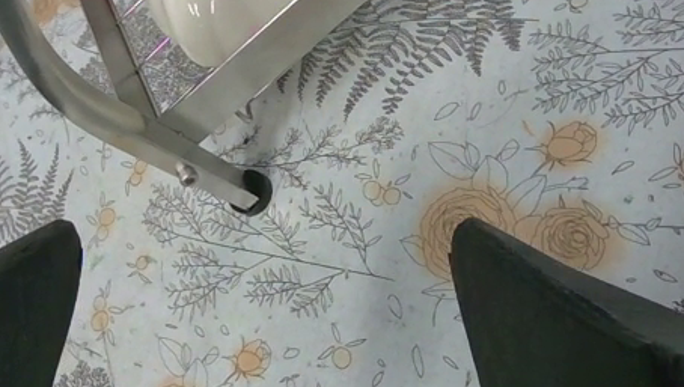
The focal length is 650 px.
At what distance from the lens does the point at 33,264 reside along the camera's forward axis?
0.379 ft

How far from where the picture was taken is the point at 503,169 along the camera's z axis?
286mm

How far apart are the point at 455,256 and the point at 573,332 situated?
0.059m

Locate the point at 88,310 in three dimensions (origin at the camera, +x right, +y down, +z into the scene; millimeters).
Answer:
(-147, 68, 367)

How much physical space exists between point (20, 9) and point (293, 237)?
17.5 centimetres

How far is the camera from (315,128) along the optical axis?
33.2cm

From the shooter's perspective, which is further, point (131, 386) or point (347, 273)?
point (131, 386)

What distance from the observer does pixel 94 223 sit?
0.382 meters

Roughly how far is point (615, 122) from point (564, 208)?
1.57 inches

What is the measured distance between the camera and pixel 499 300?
125 millimetres

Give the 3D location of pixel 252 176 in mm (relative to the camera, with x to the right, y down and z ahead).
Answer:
(-47, -9, 334)

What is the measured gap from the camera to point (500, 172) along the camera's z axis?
28.6 cm

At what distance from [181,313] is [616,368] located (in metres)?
0.283

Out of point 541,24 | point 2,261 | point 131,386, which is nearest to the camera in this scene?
point 2,261

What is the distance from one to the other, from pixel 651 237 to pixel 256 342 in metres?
0.175

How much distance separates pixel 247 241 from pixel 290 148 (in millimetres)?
53

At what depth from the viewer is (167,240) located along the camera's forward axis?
1.164 feet

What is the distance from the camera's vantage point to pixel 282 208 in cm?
32.8

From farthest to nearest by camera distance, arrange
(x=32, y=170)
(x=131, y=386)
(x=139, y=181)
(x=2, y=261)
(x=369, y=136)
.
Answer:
(x=32, y=170), (x=139, y=181), (x=131, y=386), (x=369, y=136), (x=2, y=261)

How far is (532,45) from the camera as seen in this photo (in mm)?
294

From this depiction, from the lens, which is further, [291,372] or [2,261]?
[291,372]

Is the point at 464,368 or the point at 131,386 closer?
the point at 464,368

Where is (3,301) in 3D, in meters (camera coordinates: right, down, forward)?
(-0.056, 0.018, 0.103)
